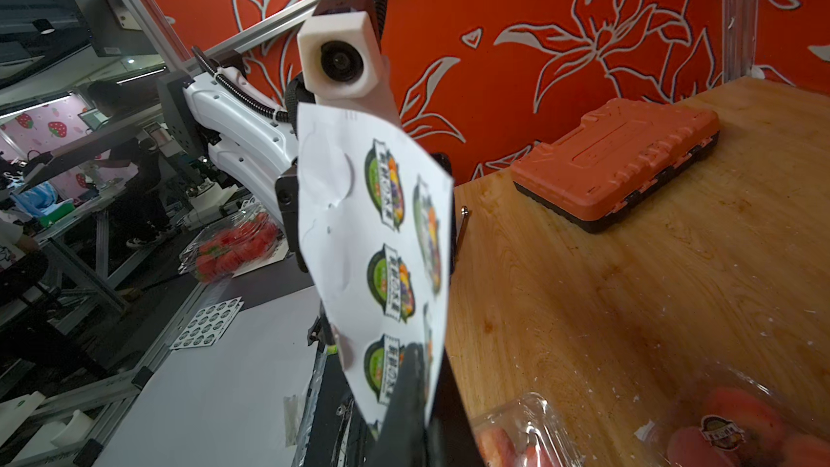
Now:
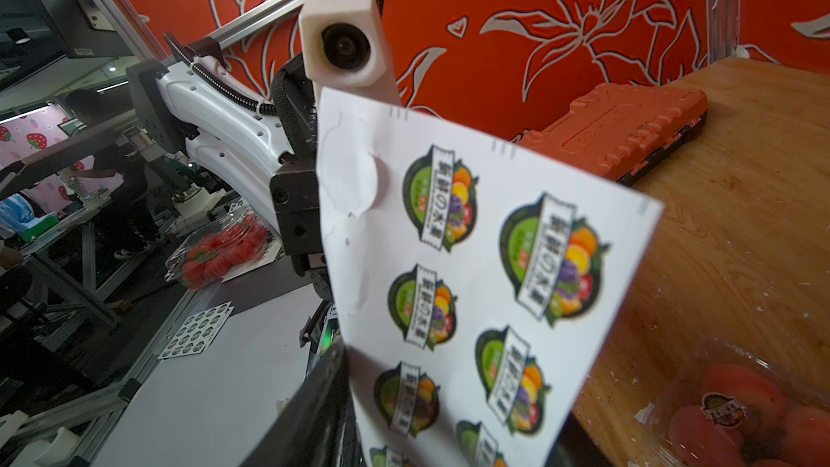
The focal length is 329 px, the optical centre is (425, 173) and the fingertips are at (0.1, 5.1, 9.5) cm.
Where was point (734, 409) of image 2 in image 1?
[733, 432]
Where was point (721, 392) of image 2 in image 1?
[720, 414]
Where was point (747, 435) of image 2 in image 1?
[744, 458]
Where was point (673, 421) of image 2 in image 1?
[672, 440]
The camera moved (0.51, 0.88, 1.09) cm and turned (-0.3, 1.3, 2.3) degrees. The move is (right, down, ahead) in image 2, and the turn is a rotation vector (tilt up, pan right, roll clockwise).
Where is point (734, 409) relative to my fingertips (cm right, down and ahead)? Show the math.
In image 1: (733, 432)
Lens distortion: small
Without the rotation = (733, 432) rotated by (0.3, -1.3, -2.3) degrees = (728, 412)
Shift in x = 728 − 734 = -6 px, too small to triangulate
Estimated depth ≈ 22.3 cm
Right of the camera ≈ 21.1 cm
Down from the camera ≈ 15.0 cm
Offset = (right, down, depth) − fingertips = (21.1, 15.0, 22.3) − (0.1, 5.1, 9.5) = (21.0, 9.9, 12.8) cm
Between the fingers? no
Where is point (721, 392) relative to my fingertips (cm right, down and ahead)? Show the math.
In image 1: (720, 414)
Lens distortion: small
Without the rotation = (720, 414) rotated by (0.3, -1.3, -2.3) degrees = (715, 395)
Shift in x = 715 − 721 = -6 px, too small to triangulate
Estimated depth ≈ 23.3 cm
Right of the camera ≈ 21.0 cm
Down from the camera ≈ 14.5 cm
Offset = (right, down, depth) − fingertips = (21.0, 14.5, 23.3) − (0.1, 5.1, 9.5) = (20.9, 9.4, 13.8) cm
Between the fingers? no
